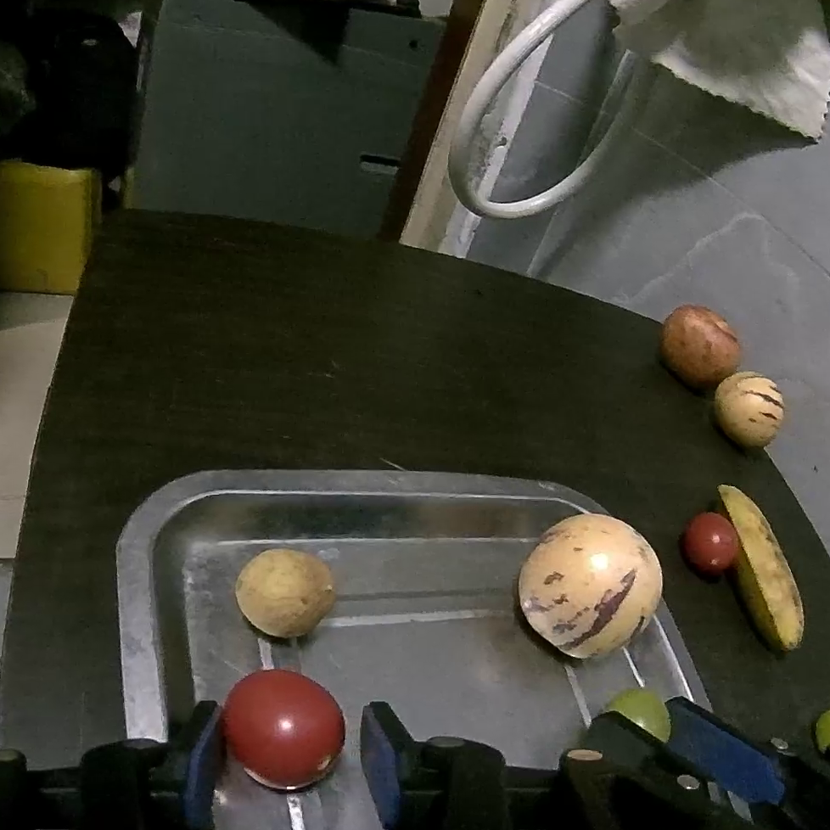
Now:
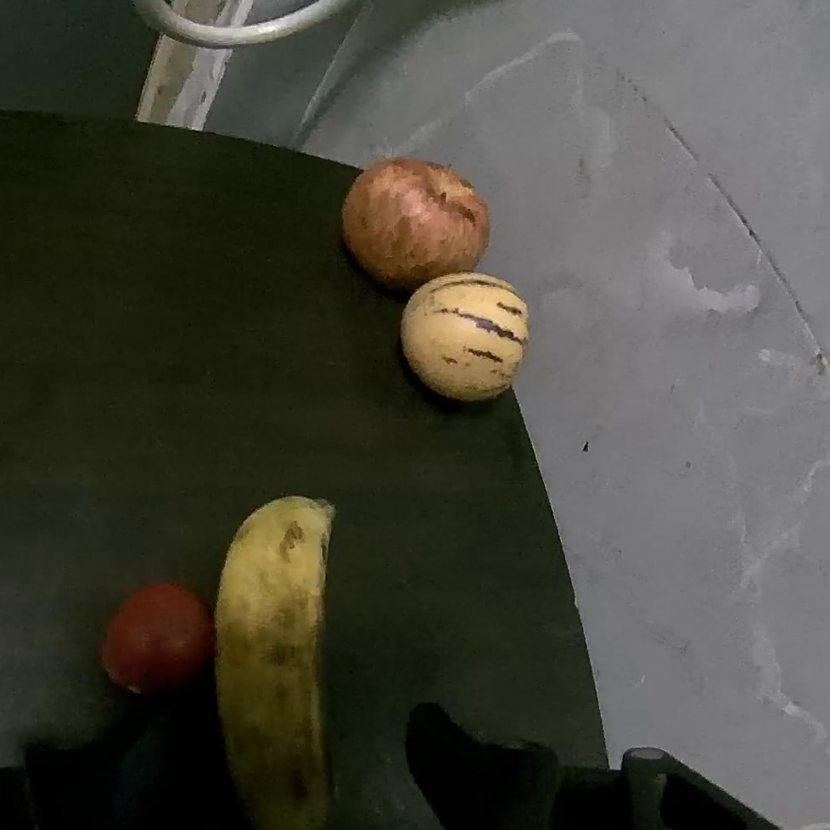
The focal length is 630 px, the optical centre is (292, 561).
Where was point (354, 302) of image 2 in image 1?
[683, 395]
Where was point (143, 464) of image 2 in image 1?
[652, 470]
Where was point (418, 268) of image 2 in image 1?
[715, 372]
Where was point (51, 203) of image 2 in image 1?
[518, 320]
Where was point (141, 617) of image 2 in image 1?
[717, 523]
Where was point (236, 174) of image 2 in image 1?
[590, 314]
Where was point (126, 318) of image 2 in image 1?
[601, 394]
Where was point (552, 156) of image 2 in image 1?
[758, 296]
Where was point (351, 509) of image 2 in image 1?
hidden
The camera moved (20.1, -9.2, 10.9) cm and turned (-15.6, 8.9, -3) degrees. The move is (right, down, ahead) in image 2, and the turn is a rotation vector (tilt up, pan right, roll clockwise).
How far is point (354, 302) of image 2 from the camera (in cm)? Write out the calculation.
Match in image 1: (683, 395)
Lens distortion: too large to triangulate
Depth by eye ≈ 25.9 cm
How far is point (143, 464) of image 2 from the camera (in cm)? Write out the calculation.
Match in image 1: (652, 470)
Lens distortion: too large to triangulate
Depth by eye ≈ 19.6 cm
